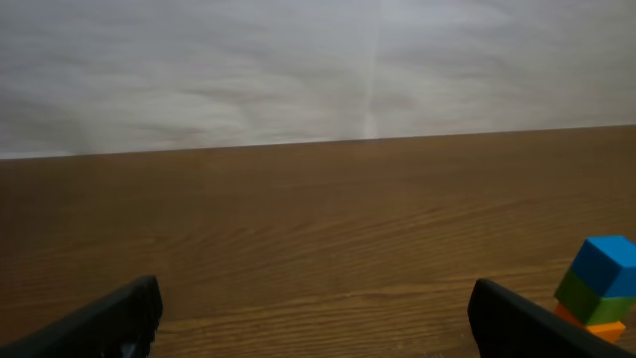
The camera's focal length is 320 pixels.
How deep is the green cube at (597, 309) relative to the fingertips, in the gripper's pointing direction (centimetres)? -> about 9.2 cm
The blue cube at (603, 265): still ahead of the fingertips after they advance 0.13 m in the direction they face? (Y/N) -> N
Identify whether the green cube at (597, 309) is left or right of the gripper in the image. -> right
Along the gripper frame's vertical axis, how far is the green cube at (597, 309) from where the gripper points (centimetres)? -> down by 9.7 cm
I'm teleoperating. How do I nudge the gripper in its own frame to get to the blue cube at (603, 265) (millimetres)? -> right by 182 mm, down by 66 mm and forward by 101 mm
